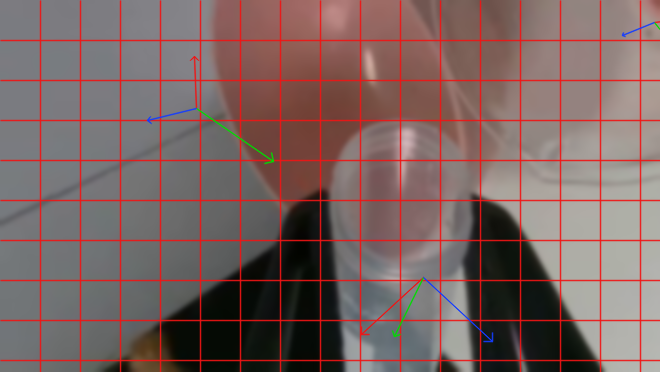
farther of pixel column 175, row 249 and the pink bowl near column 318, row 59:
pixel column 175, row 249
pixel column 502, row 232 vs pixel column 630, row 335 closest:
pixel column 502, row 232
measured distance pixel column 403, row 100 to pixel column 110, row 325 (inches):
18.0
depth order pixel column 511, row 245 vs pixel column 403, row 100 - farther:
pixel column 403, row 100
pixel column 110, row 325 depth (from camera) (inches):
25.1
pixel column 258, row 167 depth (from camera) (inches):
12.8
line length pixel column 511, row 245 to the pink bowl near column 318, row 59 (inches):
9.3
